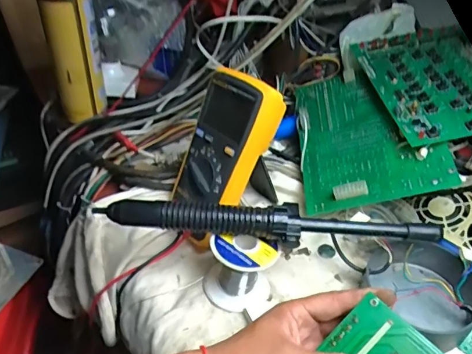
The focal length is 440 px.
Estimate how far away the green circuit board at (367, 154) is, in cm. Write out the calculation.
Edge pixels: (301, 174), (447, 144)
Actual span ≈ 17.9 cm
Apparent span = √((447 - 301)² + (174 - 144)²) = 149 px
Distance = focal length · actual span / apparent span = 440 · 17.9 / 149 = 52.9 cm
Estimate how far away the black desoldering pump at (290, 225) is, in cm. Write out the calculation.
Edge pixels: (112, 221), (443, 230)
Actual span ≈ 30.5 cm
Apparent span = √((443 - 112)² + (230 - 221)²) = 331 px
Distance = focal length · actual span / apparent span = 440 · 30.5 / 331 = 40.5 cm
